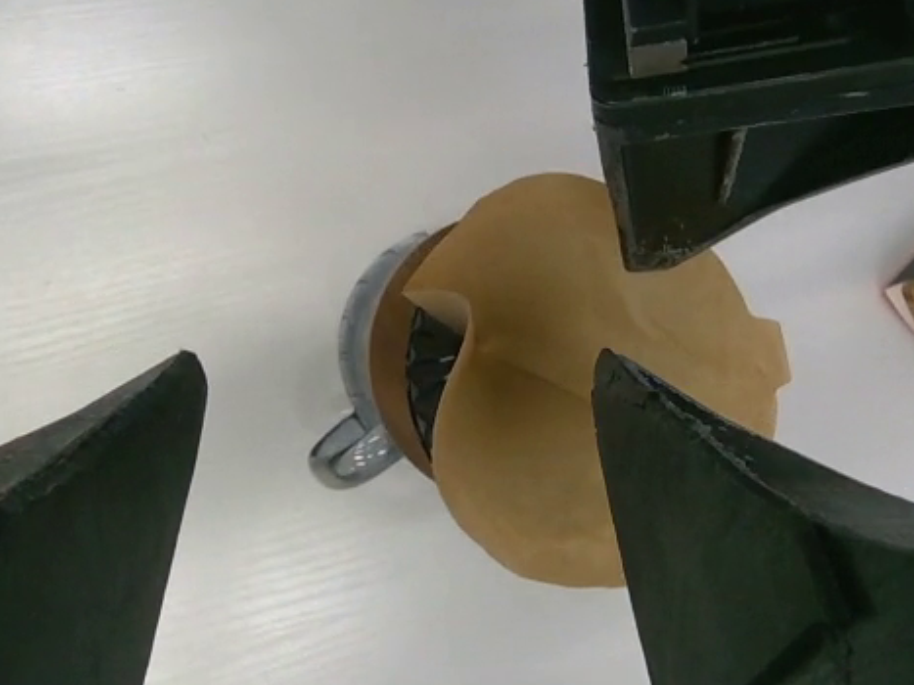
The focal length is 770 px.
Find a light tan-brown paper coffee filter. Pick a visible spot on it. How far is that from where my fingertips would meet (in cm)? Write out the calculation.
Where the fingertips would meet: at (399, 371), depth ≈ 14.9 cm
Light tan-brown paper coffee filter: at (529, 278), depth ≈ 19.1 cm
Forward = object depth − fingertip depth = 19.1 − 14.9 = 4.2 cm
Right of the fingertips ≈ 3.1 cm
Down from the fingertips ≈ -1.7 cm
Straight-line distance = √(forward² + right² + down²) = √(4.2² + 3.1² + (-1.7)²) = 5.5 cm
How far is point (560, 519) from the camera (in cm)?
18.8
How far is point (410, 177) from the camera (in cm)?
36.9
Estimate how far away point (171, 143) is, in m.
0.348
